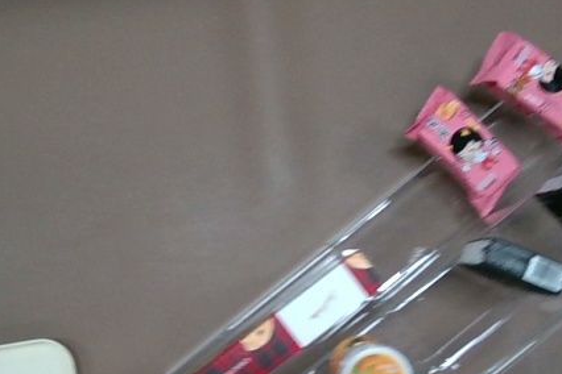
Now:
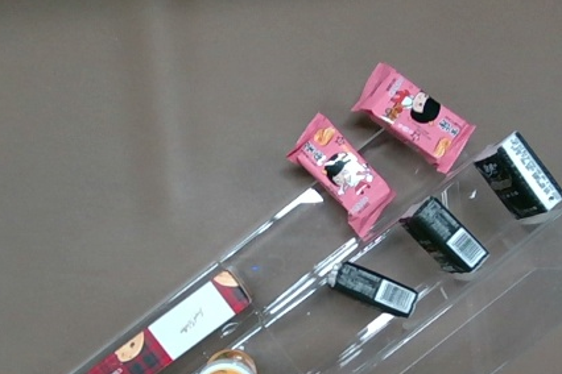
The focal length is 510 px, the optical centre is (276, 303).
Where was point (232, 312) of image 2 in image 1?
[366, 296]
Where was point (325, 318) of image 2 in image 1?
[438, 303]
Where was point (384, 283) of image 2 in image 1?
[533, 261]
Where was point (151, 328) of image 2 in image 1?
[280, 315]
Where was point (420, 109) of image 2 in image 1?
[549, 79]
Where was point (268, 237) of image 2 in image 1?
[381, 220]
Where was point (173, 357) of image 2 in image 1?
[302, 345]
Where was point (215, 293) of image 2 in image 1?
[348, 275]
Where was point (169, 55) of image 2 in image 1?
[271, 33]
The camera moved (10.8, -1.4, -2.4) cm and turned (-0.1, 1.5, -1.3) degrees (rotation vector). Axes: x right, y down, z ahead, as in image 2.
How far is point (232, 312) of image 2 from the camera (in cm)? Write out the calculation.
In image 1: (366, 296)
Lens distortion: small
Corrected for the turn = (366, 296) rotated by (0.1, -1.5, 1.3) degrees = (352, 297)
Disparity in x = 352 − 232 = 120 px
Pixels from centre = 352 − 276 = 76 px
Depth = (focal length × move right − pixels from centre × move ahead) ÷ disparity = (510 × 10.8 − 76 × (-2.4)) ÷ 120 = (5508 − (-182.4)) ÷ 120 = 5690.4 ÷ 120 = 47.4 cm
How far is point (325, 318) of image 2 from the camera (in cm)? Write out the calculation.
In image 1: (438, 303)
Lens distortion: small
Corrected for the turn = (438, 303) rotated by (0.1, -1.5, 1.3) degrees = (423, 306)
Disparity in x = 423 − 325 = 98 px
Pixels from centre = 423 − 276 = 147 px
Depth = (focal length × move right − pixels from centre × move ahead) ÷ disparity = (510 × 10.8 − 147 × (-2.4)) ÷ 98 = (5508 − (-352.8)) ÷ 98 = 5860.8 ÷ 98 = 59.8 cm
